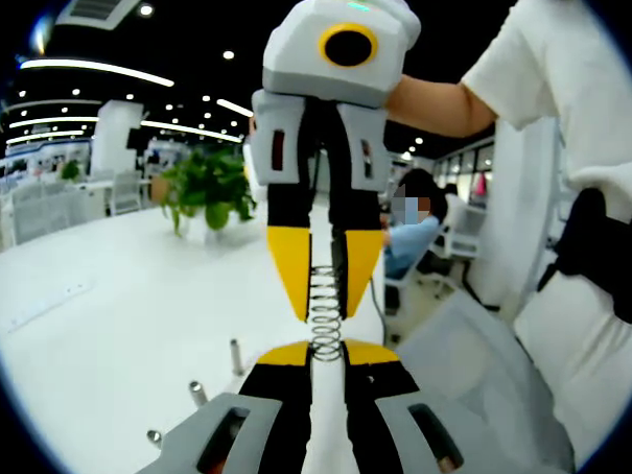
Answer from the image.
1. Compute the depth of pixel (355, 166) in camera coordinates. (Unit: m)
Pixel (355, 166) sits about 0.117 meters away.
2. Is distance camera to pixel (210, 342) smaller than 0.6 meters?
Yes
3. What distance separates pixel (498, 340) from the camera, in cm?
Roughly 15.2 centimeters.
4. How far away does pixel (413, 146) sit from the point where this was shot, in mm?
5347 millimeters.
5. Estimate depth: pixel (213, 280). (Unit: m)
Estimated at 0.453 meters.
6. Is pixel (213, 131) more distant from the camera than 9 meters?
No
